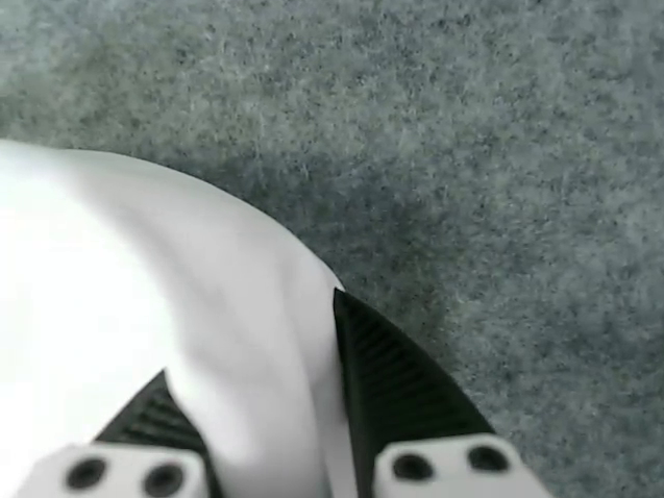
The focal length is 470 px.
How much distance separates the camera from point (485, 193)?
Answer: 137 mm
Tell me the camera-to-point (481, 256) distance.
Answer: 141 mm
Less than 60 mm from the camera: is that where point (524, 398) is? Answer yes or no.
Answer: no
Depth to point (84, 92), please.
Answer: 142 mm
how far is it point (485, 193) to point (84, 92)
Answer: 123 mm
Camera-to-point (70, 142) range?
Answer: 145 mm
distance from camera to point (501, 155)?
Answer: 135 mm
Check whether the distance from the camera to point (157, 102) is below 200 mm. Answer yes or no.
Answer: yes
